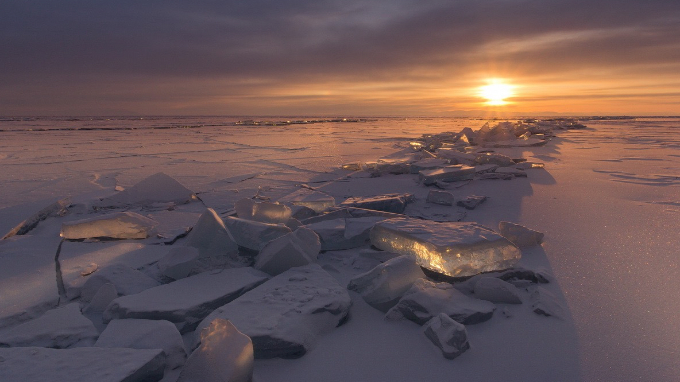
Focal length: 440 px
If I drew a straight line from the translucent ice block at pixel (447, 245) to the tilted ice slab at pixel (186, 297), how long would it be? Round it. 1.8 metres
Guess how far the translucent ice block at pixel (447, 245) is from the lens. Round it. 3.1 metres
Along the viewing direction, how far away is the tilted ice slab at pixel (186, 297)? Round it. 2.8 metres
